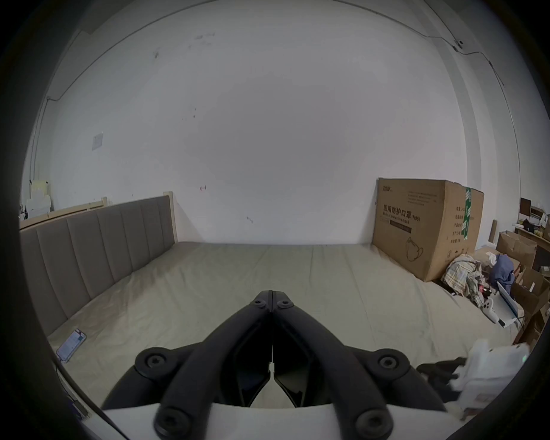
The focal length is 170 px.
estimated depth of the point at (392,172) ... 1054 millimeters
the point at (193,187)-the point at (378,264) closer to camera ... the point at (378,264)
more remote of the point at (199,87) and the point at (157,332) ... the point at (199,87)
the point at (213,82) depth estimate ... 924 millimeters
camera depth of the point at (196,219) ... 1145 millimeters
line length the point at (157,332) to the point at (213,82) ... 1478 millimeters
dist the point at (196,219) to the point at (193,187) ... 230 millimeters
